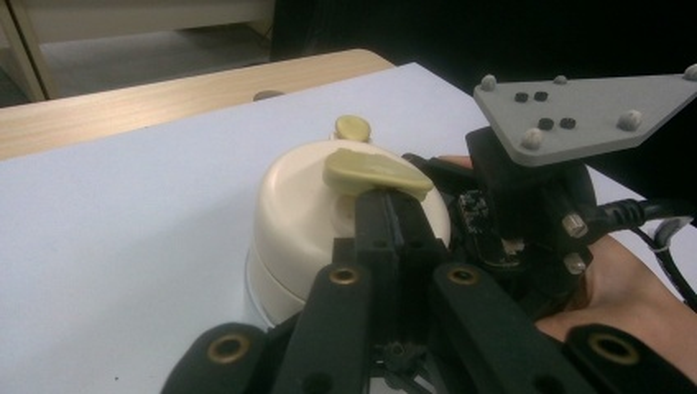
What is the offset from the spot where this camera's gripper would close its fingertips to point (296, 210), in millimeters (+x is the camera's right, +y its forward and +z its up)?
(-25, -5, 3)

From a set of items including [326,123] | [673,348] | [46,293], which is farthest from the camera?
[326,123]

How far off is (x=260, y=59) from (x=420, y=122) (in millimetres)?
1551

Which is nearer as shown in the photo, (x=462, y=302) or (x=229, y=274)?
(x=462, y=302)

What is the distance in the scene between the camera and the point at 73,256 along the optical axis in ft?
0.698

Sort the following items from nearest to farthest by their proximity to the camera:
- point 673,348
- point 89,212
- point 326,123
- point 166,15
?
point 673,348, point 89,212, point 326,123, point 166,15

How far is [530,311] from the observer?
0.361ft

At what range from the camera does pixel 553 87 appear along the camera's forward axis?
0.133 metres

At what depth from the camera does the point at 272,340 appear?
0.062 m

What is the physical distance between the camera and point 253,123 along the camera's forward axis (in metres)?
0.344

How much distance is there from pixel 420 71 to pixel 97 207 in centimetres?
44.1

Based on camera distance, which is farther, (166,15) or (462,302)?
(166,15)

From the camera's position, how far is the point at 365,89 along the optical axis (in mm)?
446

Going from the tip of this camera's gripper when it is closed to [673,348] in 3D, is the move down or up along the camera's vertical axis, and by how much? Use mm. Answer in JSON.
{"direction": "down", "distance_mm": 38}

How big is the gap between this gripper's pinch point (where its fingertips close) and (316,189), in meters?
0.024

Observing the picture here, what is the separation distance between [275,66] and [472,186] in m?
0.383

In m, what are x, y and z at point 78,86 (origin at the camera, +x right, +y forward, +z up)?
(-1.003, 1.311, 0.413)

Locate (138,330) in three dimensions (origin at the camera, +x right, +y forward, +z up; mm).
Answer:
(-115, 193, -73)

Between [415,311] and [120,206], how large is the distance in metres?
0.240

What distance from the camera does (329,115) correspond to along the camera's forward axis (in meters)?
0.385

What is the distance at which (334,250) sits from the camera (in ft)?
0.290

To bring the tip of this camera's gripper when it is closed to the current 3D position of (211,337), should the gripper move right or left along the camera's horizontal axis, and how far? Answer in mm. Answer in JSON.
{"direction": "left", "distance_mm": 33}

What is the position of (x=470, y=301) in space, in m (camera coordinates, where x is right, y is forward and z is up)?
(0.022, 0.064, -0.019)

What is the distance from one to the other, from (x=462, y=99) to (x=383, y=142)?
0.602ft

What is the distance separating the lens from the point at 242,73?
0.448 meters

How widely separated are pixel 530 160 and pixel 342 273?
67 mm

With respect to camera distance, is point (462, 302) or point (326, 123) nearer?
point (462, 302)
